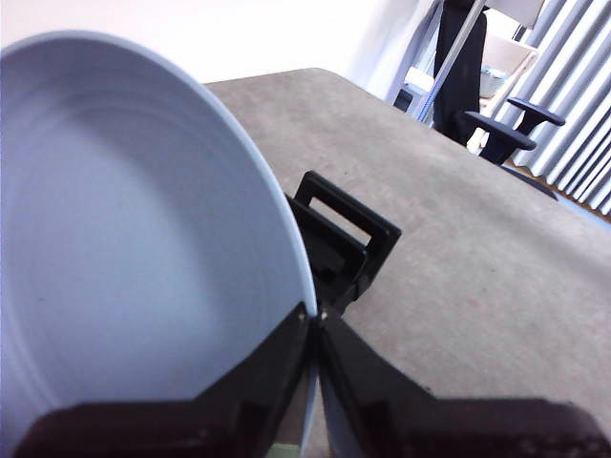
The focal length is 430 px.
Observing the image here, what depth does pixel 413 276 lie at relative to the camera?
0.512 metres

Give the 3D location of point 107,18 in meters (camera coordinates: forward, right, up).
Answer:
(0.518, -0.244, 0.252)

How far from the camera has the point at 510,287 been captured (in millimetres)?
561

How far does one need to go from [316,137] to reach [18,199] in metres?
0.568

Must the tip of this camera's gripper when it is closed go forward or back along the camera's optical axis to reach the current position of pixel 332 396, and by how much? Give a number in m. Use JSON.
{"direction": "back", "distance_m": 0.034}

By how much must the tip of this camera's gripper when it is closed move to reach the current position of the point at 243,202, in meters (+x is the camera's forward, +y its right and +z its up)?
(0.013, -0.023, 0.036)

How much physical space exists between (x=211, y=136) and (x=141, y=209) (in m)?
0.043

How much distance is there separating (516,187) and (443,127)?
0.750m

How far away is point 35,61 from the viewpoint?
145 mm

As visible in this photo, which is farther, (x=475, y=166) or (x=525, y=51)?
(x=525, y=51)

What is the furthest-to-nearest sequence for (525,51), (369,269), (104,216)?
(525,51) → (369,269) → (104,216)

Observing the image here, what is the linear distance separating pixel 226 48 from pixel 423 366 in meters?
0.579

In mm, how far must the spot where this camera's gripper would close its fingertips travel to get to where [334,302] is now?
273

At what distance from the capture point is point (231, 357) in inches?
6.37

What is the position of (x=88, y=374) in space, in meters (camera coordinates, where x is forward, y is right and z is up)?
(0.174, -0.090, -0.058)

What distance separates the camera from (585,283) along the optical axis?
0.635m

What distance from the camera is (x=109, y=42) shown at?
137 mm

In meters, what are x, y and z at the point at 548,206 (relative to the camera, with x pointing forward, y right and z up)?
(0.810, 0.438, 0.043)

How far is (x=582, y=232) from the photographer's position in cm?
77.3

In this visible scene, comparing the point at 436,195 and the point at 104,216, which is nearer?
the point at 104,216

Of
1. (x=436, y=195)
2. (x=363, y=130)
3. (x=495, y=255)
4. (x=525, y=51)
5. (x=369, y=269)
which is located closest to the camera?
(x=369, y=269)

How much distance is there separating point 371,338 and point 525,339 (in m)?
0.198

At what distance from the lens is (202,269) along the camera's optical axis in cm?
16.2

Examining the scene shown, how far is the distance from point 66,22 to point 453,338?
0.543m

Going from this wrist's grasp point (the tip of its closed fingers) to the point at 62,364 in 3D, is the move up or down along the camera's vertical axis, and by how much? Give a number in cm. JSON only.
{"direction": "down", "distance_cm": 2.8}

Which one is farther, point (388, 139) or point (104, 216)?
point (388, 139)

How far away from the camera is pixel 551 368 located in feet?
1.529
